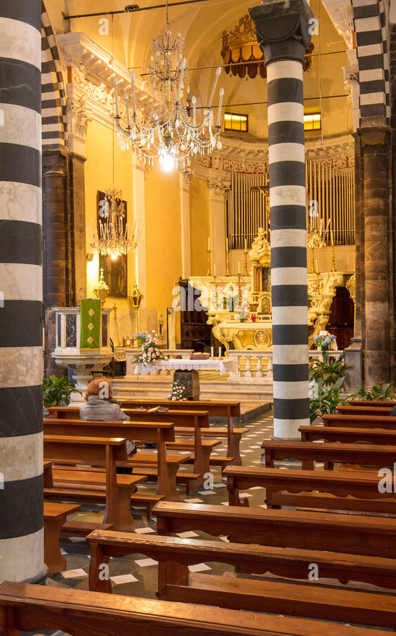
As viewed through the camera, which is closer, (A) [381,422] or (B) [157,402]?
(A) [381,422]

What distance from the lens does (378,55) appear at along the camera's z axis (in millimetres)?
12335

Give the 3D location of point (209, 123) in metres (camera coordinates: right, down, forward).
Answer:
(0.16, -2.54, 9.51)

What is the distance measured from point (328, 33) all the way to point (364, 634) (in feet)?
69.7

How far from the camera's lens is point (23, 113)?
3.49 metres

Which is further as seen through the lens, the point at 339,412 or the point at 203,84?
the point at 203,84

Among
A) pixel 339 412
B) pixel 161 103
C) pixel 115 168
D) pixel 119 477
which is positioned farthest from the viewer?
pixel 115 168

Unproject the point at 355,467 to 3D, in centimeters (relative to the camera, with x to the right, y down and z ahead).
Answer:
(147, 140, 669)

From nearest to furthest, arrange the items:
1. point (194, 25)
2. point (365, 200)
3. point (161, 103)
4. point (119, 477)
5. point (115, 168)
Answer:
point (119, 477) → point (161, 103) → point (365, 200) → point (115, 168) → point (194, 25)

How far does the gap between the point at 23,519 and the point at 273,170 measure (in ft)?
15.8

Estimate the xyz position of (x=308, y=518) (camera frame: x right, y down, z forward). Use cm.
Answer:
(47, 86, 309)

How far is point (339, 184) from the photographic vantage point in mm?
21036

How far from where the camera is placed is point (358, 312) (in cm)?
1275

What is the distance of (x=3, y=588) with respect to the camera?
7.72 feet

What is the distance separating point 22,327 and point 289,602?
5.88 ft

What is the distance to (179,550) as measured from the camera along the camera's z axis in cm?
276

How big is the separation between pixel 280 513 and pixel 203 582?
24.6 inches

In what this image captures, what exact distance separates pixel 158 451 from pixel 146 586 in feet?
5.52

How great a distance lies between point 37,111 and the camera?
359 centimetres

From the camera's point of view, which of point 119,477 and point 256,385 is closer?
point 119,477

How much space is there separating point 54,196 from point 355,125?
18.9 ft

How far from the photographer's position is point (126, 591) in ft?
13.0

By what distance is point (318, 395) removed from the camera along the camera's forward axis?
27.3 ft
